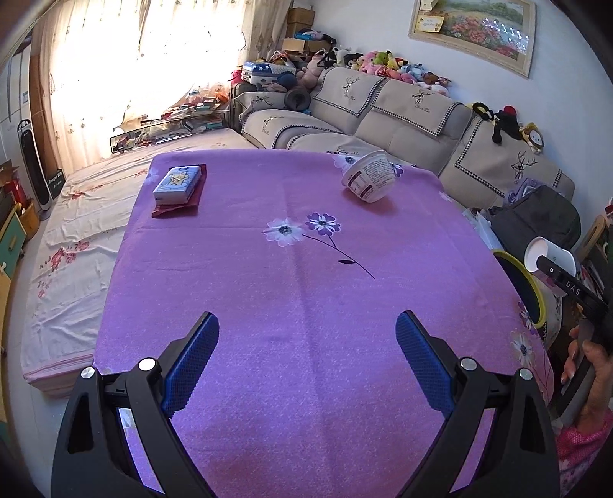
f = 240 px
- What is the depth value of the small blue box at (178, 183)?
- around 11 inches
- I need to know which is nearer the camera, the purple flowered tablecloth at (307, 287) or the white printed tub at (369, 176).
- the purple flowered tablecloth
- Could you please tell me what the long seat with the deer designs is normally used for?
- It is a sofa, normally used for sitting and relaxing.
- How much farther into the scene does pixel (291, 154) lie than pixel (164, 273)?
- around 8 inches
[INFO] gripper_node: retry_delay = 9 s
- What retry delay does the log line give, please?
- 9 s
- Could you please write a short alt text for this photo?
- A robot gripper's view over a table with a purple flowered cloth in a living room, with soft toys piled along a sofa.
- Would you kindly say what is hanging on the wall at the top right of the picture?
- It is a framed picture showing flowers.
